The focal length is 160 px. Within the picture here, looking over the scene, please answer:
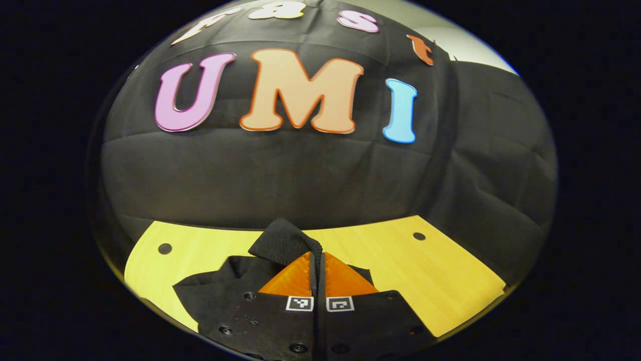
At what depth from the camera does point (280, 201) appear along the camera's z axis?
0.456m

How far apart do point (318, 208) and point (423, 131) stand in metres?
0.542

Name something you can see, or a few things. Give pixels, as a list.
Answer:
- wooden table (441,281)

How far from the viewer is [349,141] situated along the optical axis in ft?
1.551

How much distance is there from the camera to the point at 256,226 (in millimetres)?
459

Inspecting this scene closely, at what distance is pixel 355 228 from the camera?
0.539 metres

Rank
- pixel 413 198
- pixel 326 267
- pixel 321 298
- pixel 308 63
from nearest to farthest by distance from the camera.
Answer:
pixel 321 298
pixel 326 267
pixel 308 63
pixel 413 198

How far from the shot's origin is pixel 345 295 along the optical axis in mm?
69

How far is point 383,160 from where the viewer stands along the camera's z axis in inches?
20.76

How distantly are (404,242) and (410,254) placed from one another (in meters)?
0.062

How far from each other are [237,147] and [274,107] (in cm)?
15.6

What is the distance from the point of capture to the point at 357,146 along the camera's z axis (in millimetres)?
486

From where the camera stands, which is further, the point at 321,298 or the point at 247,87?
the point at 247,87

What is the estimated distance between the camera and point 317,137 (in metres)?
0.437

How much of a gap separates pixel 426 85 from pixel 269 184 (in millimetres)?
776

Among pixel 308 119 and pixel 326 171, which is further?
pixel 326 171

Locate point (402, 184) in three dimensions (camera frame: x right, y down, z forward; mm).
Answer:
(334, 9, 586)

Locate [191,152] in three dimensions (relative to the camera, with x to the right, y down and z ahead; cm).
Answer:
(-36.5, -9.7, 32.9)
